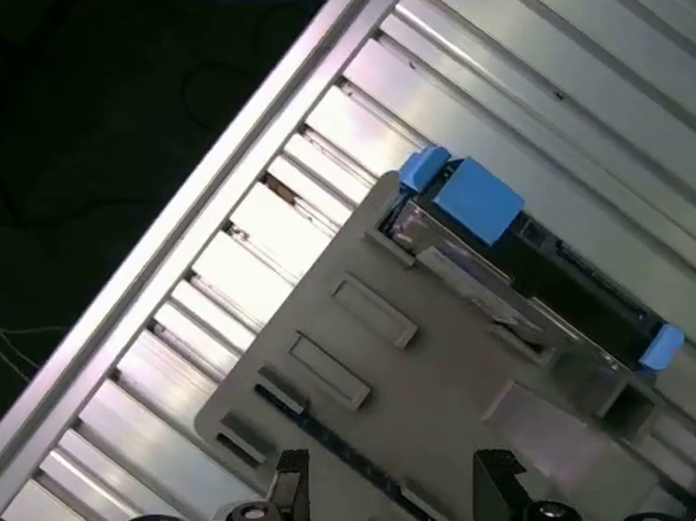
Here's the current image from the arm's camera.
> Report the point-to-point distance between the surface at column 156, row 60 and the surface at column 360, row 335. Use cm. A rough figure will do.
108 cm
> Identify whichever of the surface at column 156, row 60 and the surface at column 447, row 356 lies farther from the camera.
The surface at column 156, row 60
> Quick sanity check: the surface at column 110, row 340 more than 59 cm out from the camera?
No
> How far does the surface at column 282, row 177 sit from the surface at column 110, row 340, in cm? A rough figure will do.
15 cm
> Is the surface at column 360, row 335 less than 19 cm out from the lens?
No
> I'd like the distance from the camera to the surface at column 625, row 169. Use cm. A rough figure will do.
34 cm
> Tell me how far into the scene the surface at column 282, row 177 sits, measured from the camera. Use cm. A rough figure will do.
35 cm
